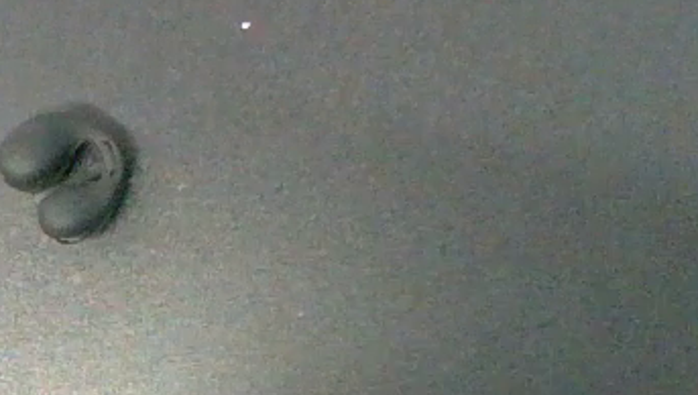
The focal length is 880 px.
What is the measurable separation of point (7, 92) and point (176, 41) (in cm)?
4.0

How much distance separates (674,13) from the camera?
6.60 inches

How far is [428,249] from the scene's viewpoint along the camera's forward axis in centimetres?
16.5

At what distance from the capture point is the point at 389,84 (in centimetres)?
17.2

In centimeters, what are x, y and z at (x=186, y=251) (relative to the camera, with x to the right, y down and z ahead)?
(-3.2, 1.1, 17.1)

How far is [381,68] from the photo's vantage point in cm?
17.3

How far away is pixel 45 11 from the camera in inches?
7.32

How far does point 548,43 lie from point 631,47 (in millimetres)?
14

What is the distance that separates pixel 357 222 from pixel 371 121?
20mm

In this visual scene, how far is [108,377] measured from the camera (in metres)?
0.168

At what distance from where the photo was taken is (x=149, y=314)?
0.556 ft

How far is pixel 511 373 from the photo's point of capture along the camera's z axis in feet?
0.522

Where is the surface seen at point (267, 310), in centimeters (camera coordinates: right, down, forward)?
(-1.6, 2.1, 16.7)

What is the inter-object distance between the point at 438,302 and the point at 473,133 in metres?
0.031

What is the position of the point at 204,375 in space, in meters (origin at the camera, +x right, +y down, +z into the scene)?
(-0.028, 0.034, 0.166)

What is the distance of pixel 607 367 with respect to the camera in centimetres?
15.7

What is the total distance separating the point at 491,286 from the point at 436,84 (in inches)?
1.52

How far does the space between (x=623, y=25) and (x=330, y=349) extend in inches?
3.06
